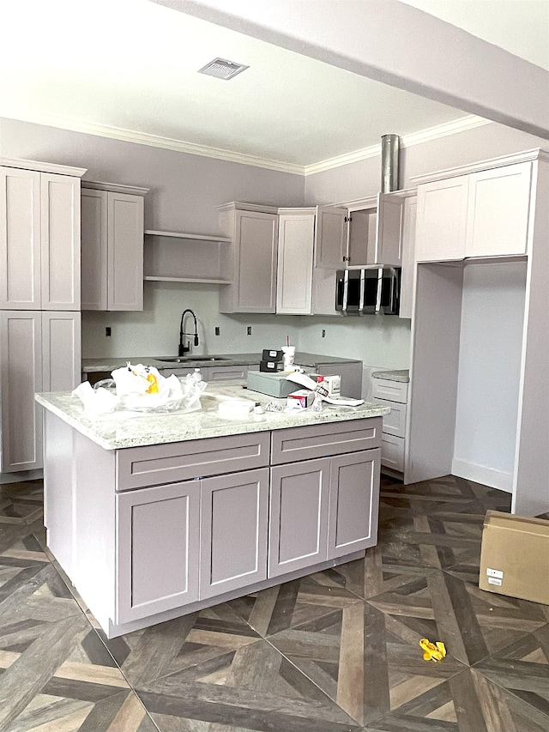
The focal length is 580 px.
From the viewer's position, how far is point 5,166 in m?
4.16

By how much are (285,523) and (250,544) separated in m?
0.21

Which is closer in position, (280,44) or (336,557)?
(280,44)

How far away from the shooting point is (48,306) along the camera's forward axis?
174 inches

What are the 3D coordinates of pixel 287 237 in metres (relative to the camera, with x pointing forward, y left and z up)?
(5.75, -0.13, 1.27)

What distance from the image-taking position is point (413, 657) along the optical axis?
2.44 m

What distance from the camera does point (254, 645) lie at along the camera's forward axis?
2506mm

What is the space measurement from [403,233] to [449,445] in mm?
1837

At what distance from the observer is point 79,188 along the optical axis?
443 centimetres

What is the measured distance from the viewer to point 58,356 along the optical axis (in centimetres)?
451

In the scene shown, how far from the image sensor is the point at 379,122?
188 inches

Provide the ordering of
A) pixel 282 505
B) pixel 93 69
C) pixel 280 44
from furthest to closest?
1. pixel 93 69
2. pixel 282 505
3. pixel 280 44

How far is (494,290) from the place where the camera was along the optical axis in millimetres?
4645

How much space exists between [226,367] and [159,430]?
2838 mm

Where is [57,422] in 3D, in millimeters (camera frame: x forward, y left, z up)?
(3025, 1125, -293)

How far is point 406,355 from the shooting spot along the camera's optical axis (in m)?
5.32

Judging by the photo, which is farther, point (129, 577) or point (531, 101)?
point (531, 101)

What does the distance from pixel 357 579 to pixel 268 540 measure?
0.61 metres

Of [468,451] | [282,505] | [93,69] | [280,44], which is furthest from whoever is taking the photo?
[468,451]

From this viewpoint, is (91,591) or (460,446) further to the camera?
(460,446)

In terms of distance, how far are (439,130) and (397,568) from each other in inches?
140

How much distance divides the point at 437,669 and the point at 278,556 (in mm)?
878

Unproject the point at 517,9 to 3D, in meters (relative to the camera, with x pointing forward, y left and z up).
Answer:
(2.99, -1.24, 1.82)
